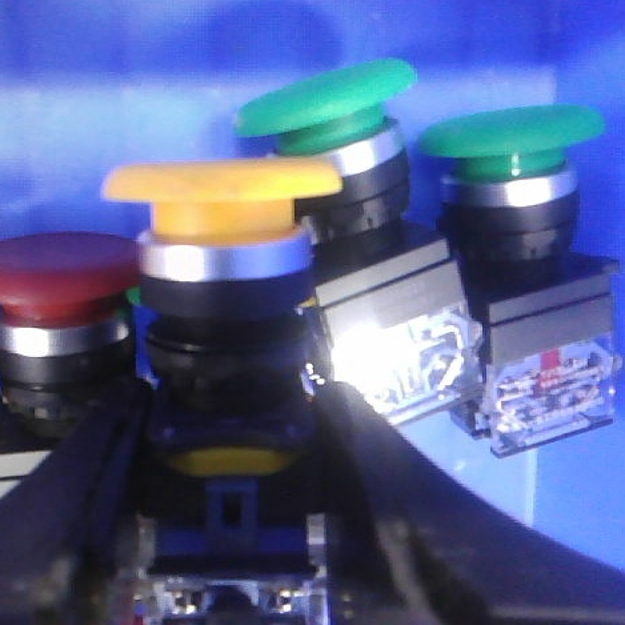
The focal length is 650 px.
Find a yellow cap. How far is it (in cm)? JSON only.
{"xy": [236, 199], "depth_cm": 9.1}
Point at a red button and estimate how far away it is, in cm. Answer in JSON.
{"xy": [59, 279], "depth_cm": 11.7}
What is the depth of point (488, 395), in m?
0.15
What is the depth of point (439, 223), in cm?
15.8
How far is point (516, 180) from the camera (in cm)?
13.7
